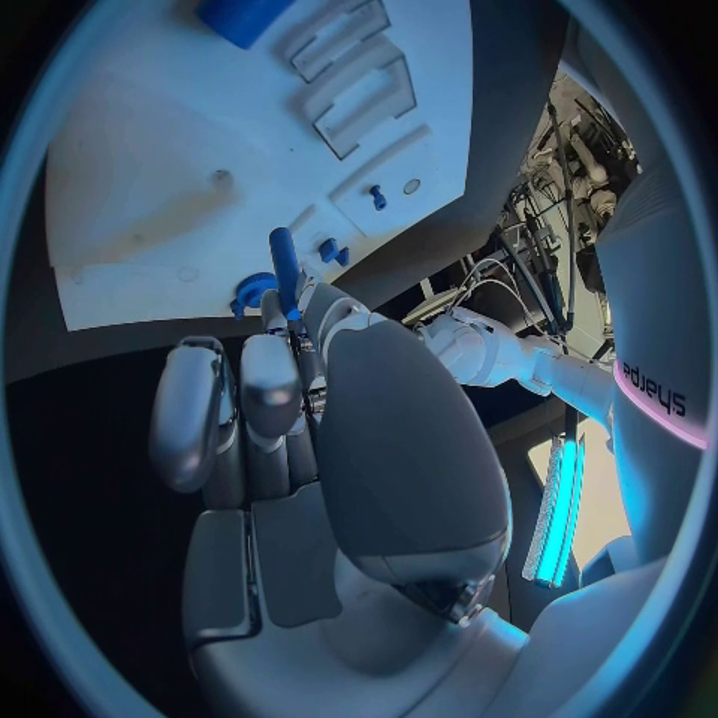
The camera sees the spot at (x=214, y=183) at a depth of 10.6 cm.
As far as I can tell, the spot at (x=217, y=180) is 10.5 cm from the camera.
Checking the spot at (x=338, y=277) against the spot at (x=494, y=331), the farther from the camera turns out to be the spot at (x=338, y=277).
Measured from the camera, the closer of the spot at (x=314, y=216) and the spot at (x=329, y=252) is the spot at (x=314, y=216).
The direct distance between the spot at (x=214, y=183) and the spot at (x=329, y=252) works out to 15.1 cm.
The distance of the spot at (x=217, y=180) from the spot at (x=262, y=262) is about 12.2 cm.
Measured from the camera, the spot at (x=262, y=262) is 22.6 cm away.
